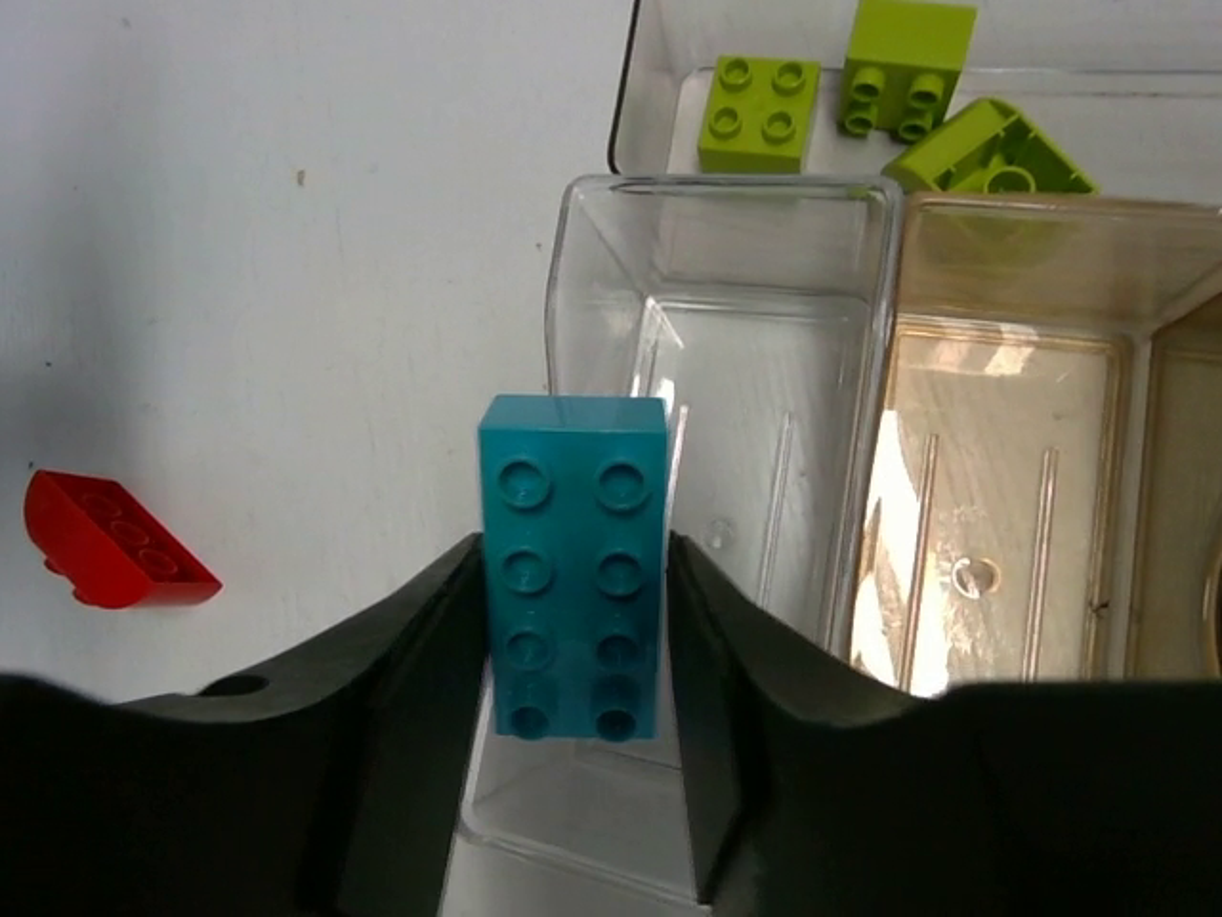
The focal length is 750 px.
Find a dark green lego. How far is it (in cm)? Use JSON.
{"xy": [990, 151], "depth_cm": 20.9}
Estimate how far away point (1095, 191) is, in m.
0.195
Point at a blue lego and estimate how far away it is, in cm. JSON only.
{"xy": [569, 467], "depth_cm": 12.8}
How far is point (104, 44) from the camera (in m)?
0.312
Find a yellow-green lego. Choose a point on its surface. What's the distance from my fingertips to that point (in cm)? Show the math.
Where the fingertips would meet: at (579, 553), depth ≈ 14.9 cm
Yellow-green lego: at (760, 96), depth ≈ 22.4 cm
Forward = object depth − fingertip depth = 22.4 − 14.9 = 7.5 cm
Right of the fingertips ≈ 5.1 cm
Down from the fingertips ≈ -12.9 cm
Straight-line distance = √(forward² + right² + down²) = √(7.5² + 5.1² + (-12.9)²) = 15.8 cm
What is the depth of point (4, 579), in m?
0.282
